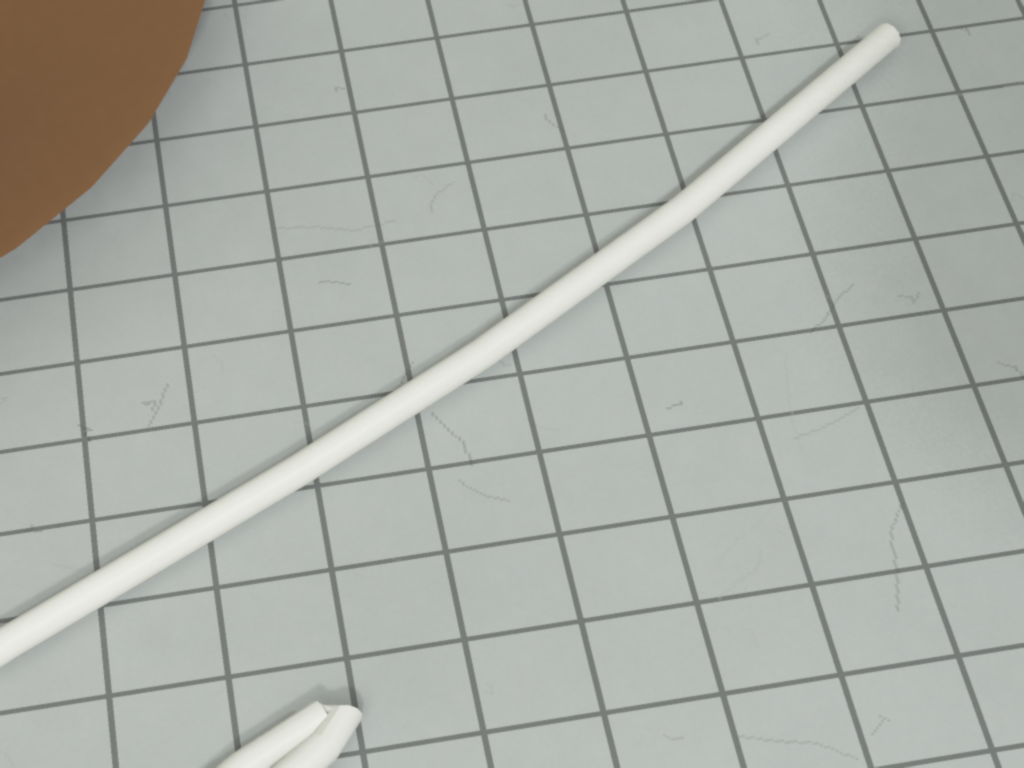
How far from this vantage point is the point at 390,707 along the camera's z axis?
1.453ft

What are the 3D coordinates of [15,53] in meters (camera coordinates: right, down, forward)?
(-0.093, -0.062, 0.546)

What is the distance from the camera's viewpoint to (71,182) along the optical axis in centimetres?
50.2

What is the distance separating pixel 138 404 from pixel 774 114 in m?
0.128

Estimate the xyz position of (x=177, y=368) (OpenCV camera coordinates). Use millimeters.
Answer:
(-57, -3, 496)

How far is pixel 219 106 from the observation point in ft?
1.784

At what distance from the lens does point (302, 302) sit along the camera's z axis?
506mm

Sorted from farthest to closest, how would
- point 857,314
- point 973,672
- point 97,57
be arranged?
1. point 97,57
2. point 857,314
3. point 973,672

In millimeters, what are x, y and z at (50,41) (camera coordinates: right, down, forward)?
(-86, -64, 544)

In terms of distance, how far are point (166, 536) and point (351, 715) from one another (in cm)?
4.7

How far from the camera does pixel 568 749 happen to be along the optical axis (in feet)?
1.431

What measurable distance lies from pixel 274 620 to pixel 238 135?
4.62 inches

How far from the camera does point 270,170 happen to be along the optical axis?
53.1 centimetres

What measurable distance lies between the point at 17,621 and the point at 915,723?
0.138 meters

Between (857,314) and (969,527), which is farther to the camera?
(857,314)

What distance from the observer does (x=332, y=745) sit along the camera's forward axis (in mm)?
433

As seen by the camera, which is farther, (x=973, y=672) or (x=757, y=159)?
(x=757, y=159)

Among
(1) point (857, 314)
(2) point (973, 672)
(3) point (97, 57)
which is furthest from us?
(3) point (97, 57)

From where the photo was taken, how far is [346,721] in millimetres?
436

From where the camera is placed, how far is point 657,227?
509 millimetres

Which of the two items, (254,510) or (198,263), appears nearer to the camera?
(254,510)

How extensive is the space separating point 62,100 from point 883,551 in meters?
0.173

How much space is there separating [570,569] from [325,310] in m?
0.073
